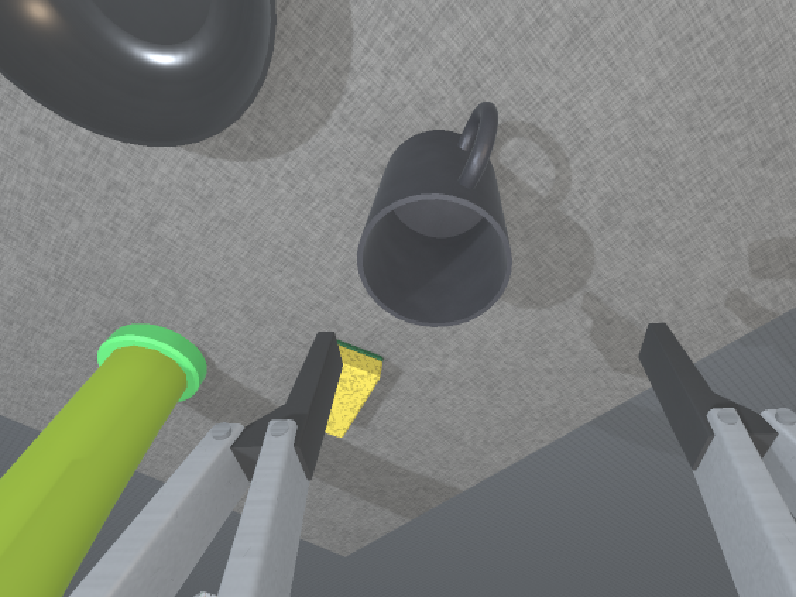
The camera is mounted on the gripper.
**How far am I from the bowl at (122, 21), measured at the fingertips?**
roughly 12.1 in

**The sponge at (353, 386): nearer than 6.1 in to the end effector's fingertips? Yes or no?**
no

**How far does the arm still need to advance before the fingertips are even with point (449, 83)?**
roughly 8.4 in

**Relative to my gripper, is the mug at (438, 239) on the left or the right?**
left

